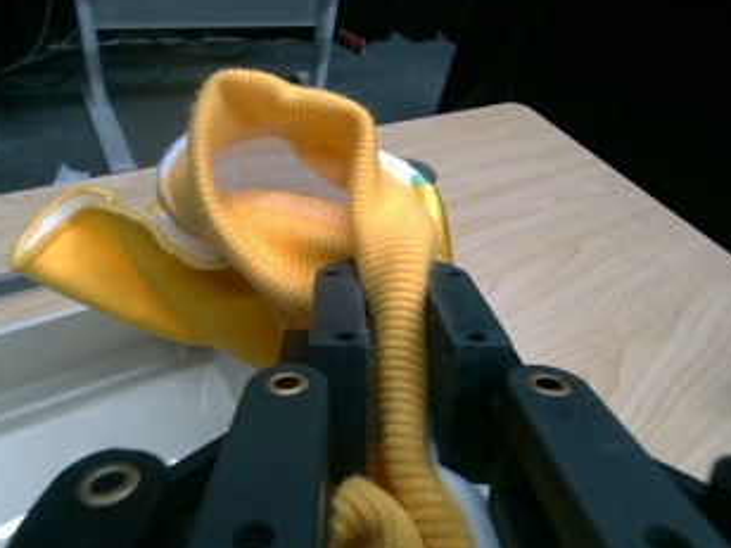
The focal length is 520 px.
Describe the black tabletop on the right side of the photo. It's light wood-grain, not black
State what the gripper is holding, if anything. Yellow ribbed fabric
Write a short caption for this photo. A black gripper pinches a yellow knitted fabric item beside a white tray and a wood-grain table.
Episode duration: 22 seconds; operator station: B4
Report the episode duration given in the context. The episode duration is 22 seconds.
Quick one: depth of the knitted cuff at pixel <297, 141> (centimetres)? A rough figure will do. 14
